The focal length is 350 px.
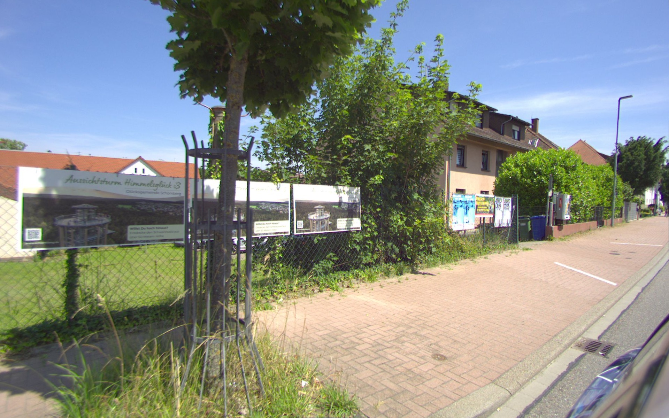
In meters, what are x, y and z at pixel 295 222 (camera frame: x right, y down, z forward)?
(-0.49, 0.25, 4.98)

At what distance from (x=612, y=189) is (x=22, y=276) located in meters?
33.4

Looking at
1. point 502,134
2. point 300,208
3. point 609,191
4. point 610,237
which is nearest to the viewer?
point 300,208

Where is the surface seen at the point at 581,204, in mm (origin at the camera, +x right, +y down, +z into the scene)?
(12270, 6, 16890)

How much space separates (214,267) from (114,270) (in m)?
5.42

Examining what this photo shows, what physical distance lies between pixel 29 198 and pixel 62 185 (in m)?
0.26

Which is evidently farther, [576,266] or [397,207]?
[576,266]

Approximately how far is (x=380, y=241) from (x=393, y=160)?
164cm

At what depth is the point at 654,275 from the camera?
7.52m

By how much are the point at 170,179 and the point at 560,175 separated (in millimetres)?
17094

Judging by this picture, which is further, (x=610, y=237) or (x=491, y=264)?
(x=610, y=237)

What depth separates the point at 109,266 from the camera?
1738cm

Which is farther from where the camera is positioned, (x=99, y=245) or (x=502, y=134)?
(x=502, y=134)

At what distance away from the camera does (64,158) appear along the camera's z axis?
3399 cm

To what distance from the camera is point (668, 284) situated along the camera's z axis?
6706 millimetres

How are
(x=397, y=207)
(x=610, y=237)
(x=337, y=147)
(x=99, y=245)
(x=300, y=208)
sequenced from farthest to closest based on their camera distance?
(x=610, y=237)
(x=397, y=207)
(x=337, y=147)
(x=300, y=208)
(x=99, y=245)

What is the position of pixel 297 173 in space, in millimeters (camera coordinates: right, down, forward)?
(-614, -567, 6556)

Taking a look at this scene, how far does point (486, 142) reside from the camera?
2368 centimetres

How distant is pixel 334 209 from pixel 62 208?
135 inches

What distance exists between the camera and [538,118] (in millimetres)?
38677

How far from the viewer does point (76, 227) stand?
3.23 metres

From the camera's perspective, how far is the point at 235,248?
456 cm

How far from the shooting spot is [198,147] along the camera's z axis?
6.96 ft
